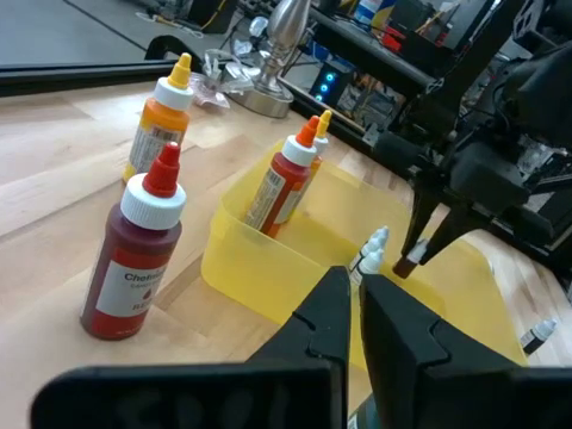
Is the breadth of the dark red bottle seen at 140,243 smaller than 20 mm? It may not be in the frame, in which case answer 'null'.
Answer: No
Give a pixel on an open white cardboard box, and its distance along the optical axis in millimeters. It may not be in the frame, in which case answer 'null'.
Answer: null
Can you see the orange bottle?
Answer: Yes
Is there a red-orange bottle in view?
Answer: Yes
